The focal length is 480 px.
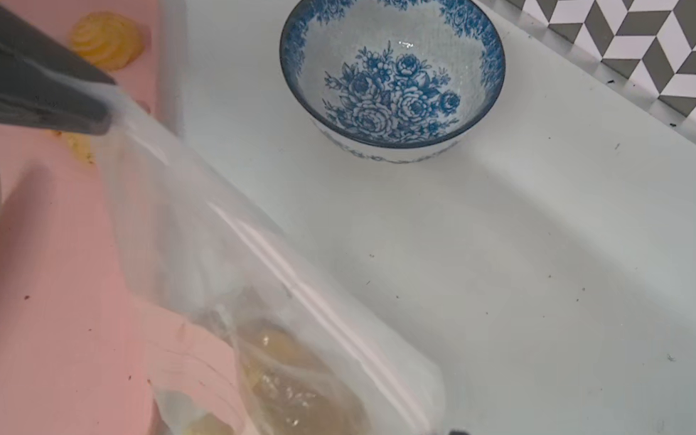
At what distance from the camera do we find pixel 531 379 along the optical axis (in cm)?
24.5

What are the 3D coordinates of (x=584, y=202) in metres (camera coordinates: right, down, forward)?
(0.155, -0.009, 0.294)

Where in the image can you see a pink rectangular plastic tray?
(46,311)

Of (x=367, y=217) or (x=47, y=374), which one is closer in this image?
(x=47, y=374)

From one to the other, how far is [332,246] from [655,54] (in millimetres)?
277

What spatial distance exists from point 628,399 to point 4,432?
0.961 ft

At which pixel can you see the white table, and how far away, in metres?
(615,266), 0.275 metres

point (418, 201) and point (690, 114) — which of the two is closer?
point (418, 201)

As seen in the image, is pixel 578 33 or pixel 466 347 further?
pixel 578 33

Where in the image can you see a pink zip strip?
(199, 364)

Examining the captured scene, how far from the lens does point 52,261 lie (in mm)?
264

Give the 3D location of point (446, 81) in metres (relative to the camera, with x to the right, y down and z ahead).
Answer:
(0.072, -0.090, 0.328)

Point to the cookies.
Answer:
[306,398]

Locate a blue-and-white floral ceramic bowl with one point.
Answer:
(389, 66)

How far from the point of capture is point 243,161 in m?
0.29

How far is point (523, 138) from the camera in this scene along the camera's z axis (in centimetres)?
31.4

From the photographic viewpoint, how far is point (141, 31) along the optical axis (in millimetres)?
337

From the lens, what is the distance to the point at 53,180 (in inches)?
11.22

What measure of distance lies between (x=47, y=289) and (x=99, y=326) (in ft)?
0.11

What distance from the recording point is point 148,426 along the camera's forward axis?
22.7cm

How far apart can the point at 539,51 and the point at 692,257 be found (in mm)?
177

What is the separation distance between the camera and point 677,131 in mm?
328
